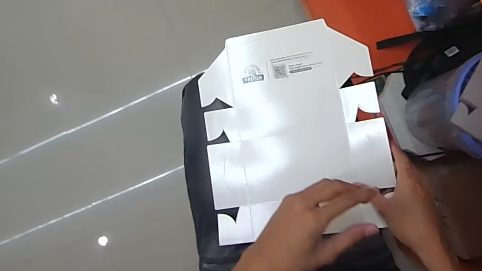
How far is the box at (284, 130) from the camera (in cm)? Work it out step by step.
Edge pixels: (226, 39), (266, 223)
True span ≈ 31.3 cm
Apparent span = sqrt((266 - 226)^2 + (223 - 39)^2) = 188 px
Focal length ≈ 290 px
Distance from the camera = focal length * true span / apparent span = 290 * 31.3 / 188 = 48.3 cm
